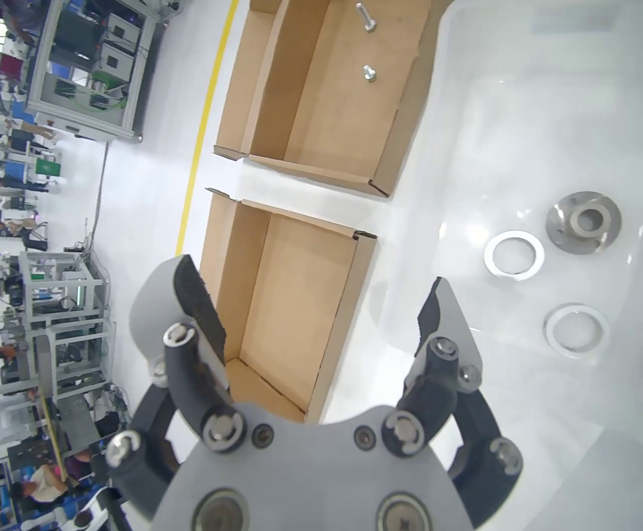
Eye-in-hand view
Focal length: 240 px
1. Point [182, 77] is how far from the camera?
6.6 ft
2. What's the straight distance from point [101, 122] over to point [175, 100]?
2.6 ft
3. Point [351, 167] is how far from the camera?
1.1 ft
